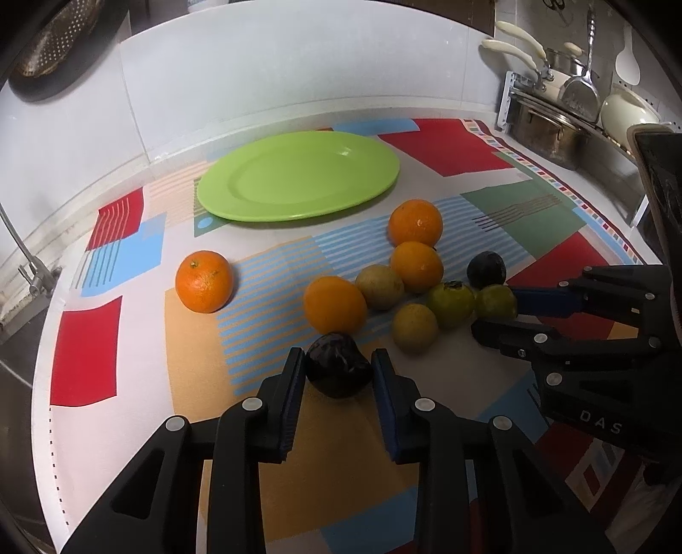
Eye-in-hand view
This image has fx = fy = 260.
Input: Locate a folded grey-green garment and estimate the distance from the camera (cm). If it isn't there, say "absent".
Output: absent
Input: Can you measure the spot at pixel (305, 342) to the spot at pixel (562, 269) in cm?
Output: 22.7 cm.
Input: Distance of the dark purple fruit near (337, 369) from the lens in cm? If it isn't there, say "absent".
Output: 10.3 cm.
